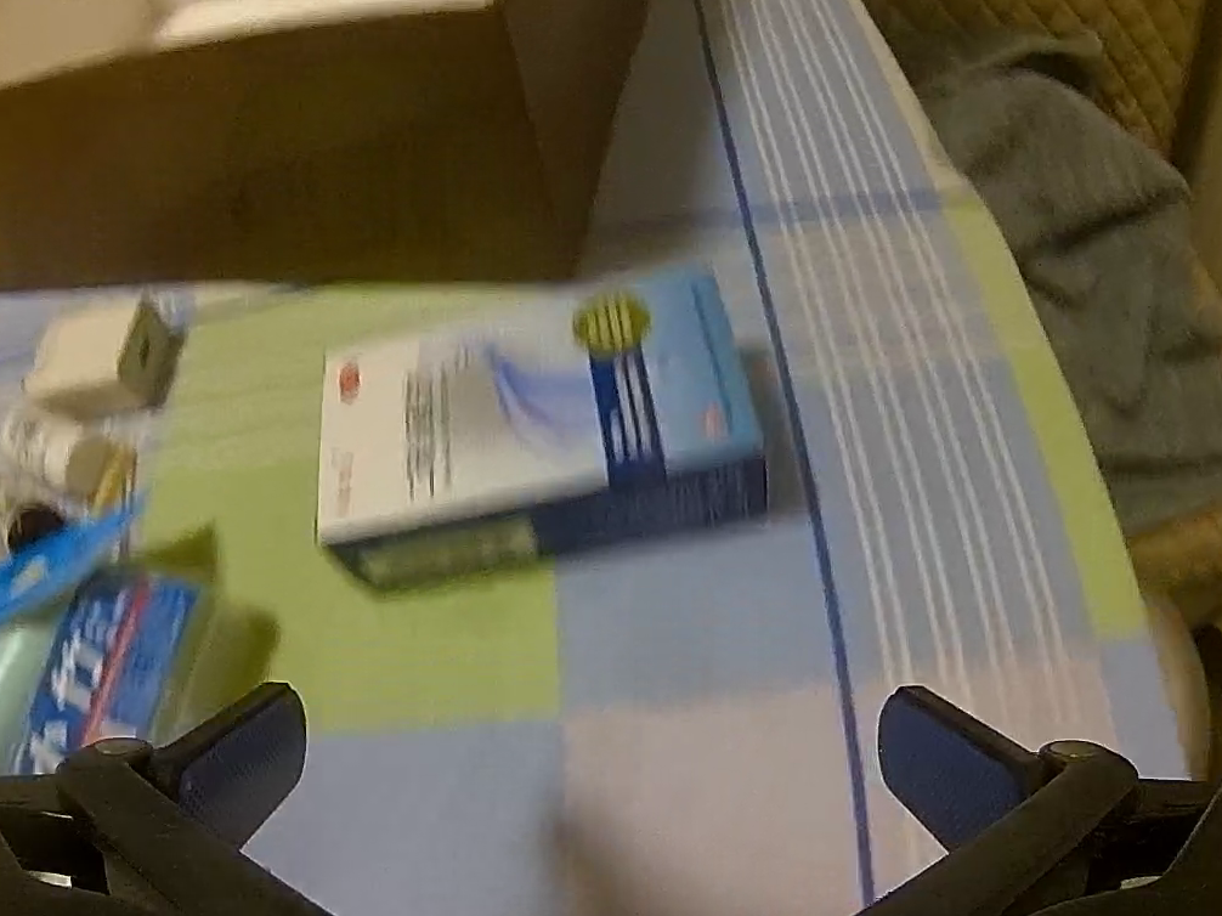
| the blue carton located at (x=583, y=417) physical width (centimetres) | 7 |
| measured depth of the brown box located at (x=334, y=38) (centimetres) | 23 |
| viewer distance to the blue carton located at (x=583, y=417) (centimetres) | 24 |
